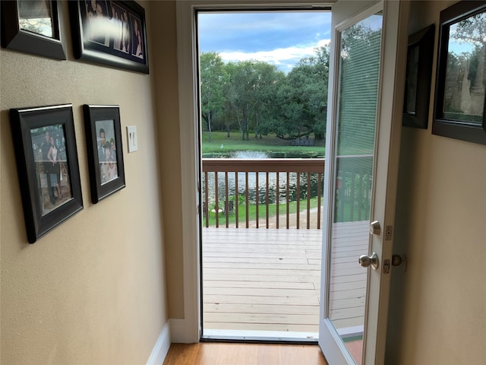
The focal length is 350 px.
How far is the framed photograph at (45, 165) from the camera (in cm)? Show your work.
Edge pixels: (19, 108), (34, 243)
Actual size: about 35.1 cm
Size in pixels = sqrt((34 - 19)^2 + (243 - 108)^2) = 136 px
Depth = focal length * actual size / size in pixels = 350 * 35.1 / 136 = 90.3 cm
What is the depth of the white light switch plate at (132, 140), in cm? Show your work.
Edge pixels: (131, 125), (133, 152)
Actual size: about 12.1 cm
Size in pixels = sqrt((133 - 131)^2 + (152 - 125)^2) = 27 px
Depth = focal length * actual size / size in pixels = 350 * 12.1 / 27 = 156.9 cm
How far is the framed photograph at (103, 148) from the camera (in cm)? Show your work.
Edge pixels: (100, 105), (109, 196)
Actual size: about 33.1 cm
Size in pixels = sqrt((109 - 100)^2 + (196 - 105)^2) = 91 px
Depth = focal length * actual size / size in pixels = 350 * 33.1 / 91 = 127.3 cm
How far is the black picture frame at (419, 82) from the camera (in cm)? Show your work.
Edge pixels: (422, 28), (415, 127)
Actual size: about 36.0 cm
Size in pixels = sqrt((422 - 415)^2 + (127 - 28)^2) = 99 px
Depth = focal length * actual size / size in pixels = 350 * 36.0 / 99 = 127.3 cm
